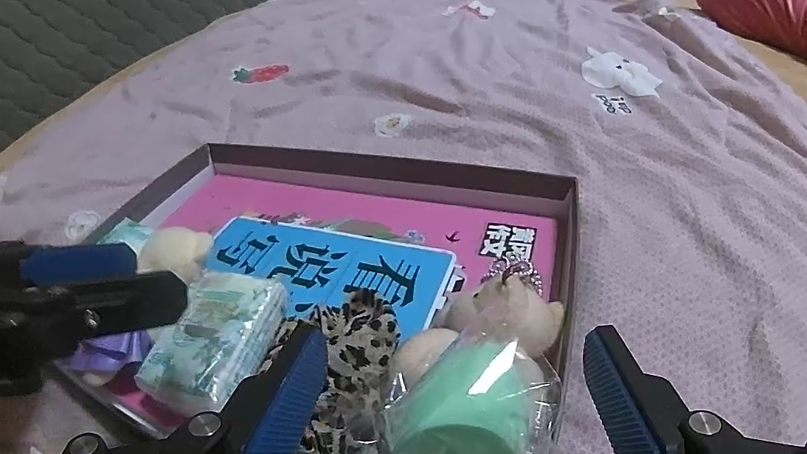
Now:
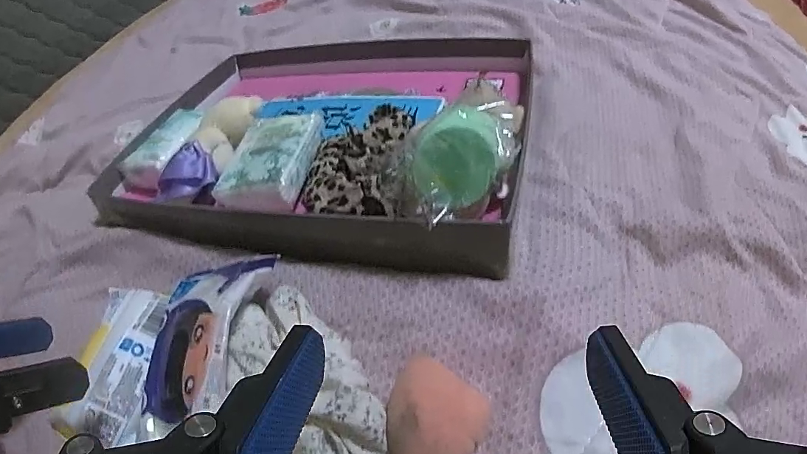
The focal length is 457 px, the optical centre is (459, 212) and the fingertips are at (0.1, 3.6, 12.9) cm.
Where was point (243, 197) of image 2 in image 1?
[167, 399]
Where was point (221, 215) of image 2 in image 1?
[142, 415]
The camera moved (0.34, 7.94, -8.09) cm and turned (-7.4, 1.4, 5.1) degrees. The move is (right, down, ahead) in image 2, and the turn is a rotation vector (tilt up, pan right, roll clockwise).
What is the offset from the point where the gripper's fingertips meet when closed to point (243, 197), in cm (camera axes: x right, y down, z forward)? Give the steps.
In image 1: (167, 399)
Lens distortion: too large to triangulate
Depth by eye ≈ 24.3 cm
Right of the camera ≈ -12.5 cm
Down from the camera ≈ -0.9 cm
From the fingertips = (right, down, depth) − fingertips = (-12.5, -0.9, 24.3) − (0.1, 3.6, 12.9) = (-12.6, -4.5, 11.4) cm
Would closing now pinch that exact spot? no
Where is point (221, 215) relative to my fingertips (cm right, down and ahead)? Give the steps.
In image 1: (142, 415)
Lens distortion: too large to triangulate
Depth by eye ≈ 22.2 cm
Right of the camera ≈ -12.8 cm
Down from the camera ≈ 0.2 cm
From the fingertips = (right, down, depth) − fingertips = (-12.8, 0.2, 22.2) − (0.1, 3.6, 12.9) = (-12.9, -3.4, 9.3) cm
Would closing now pinch that exact spot? no
